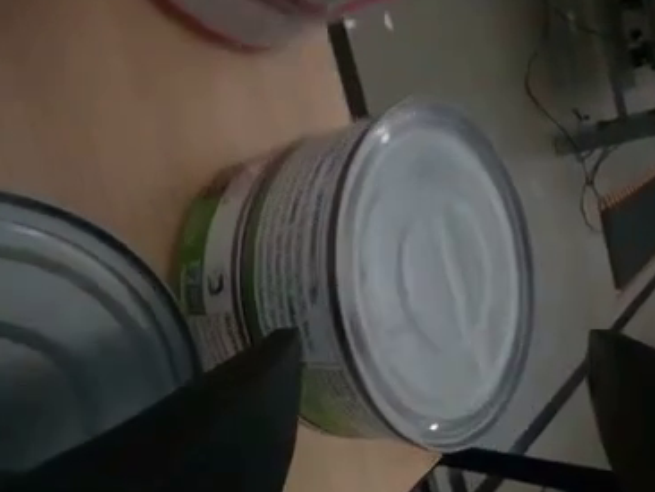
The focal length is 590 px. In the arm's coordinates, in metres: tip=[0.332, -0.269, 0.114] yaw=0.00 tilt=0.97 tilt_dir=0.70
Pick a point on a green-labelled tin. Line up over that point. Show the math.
Green-labelled tin: at (385, 269)
Going straight down, the gripper lands at: (387, 355)
Gap right in the image ~ -0.001 m
Gap up in the image ~ 0.017 m
Image right, in the arm's axes = (cos(yaw), sin(yaw)) = (cos(0.00), sin(0.00)) = (1.000, 0.000)
Image up, in the arm's axes = (-sin(yaw), cos(yaw)) = (0.000, 1.000)
Move = gap right * image right + gap up * image up = -0.001 * (1.000, 0.000) + 0.017 * (0.000, 1.000) = (-0.001, 0.017) m
Target = tip + move = (0.332, -0.269) + (-0.001, 0.017) = (0.331, -0.252) m
Distance to move = sqrt((-0.001)**2 + 0.017**2) = 0.017 m
Already lined up (within 0.02 m)? 0.017 < 0.02, so yes
